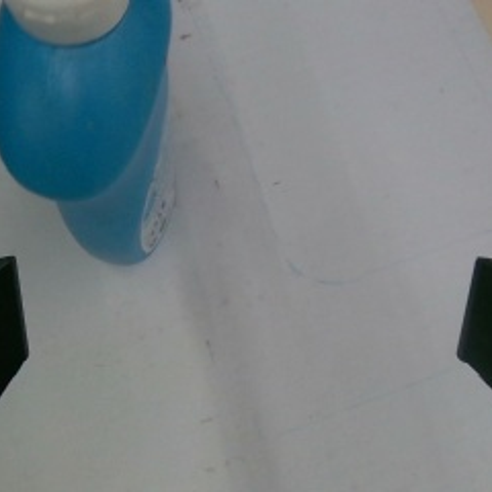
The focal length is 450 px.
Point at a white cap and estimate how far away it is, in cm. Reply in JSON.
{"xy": [64, 21], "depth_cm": 10.9}
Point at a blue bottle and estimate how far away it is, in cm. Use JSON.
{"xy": [78, 72], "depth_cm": 11.9}
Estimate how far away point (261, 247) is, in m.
0.29
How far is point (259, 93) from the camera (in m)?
0.31
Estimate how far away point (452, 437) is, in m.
0.27
